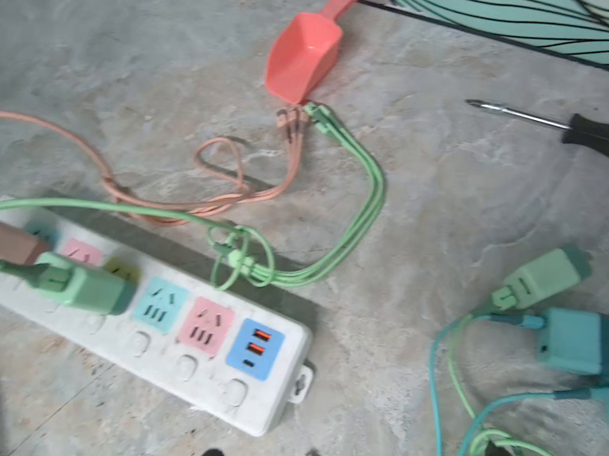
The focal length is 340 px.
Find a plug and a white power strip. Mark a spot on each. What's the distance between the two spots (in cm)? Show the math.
Plug: at (578, 348), depth ≈ 23.6 cm
White power strip: at (217, 350), depth ≈ 24.6 cm
Offset in the image plane ≈ 25.5 cm
Depth offset = 24.6 − 23.6 = 1.0 cm
Straight-line distance = √(offset in the image plane² + depth offset²) = √(25.5² + 1.0²) = 25.5 cm
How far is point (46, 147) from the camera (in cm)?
34.6
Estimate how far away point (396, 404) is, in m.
0.256
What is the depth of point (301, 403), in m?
0.260
